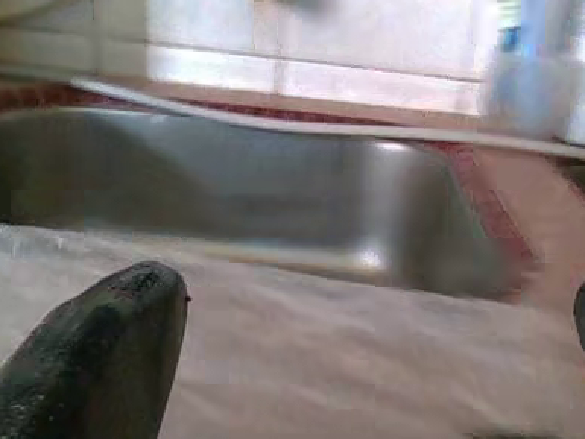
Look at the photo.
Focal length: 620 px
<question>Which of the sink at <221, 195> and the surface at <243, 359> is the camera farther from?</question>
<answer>The sink at <221, 195>.</answer>
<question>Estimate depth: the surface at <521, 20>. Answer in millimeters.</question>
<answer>About 506 millimeters.</answer>
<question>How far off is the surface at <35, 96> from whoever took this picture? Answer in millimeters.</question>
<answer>About 578 millimeters.</answer>
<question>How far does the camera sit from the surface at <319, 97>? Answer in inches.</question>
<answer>About 25.5 inches.</answer>
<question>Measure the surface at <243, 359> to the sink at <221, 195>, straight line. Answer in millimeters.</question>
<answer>About 412 millimeters.</answer>
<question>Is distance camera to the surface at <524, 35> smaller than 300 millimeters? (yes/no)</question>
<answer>No.</answer>
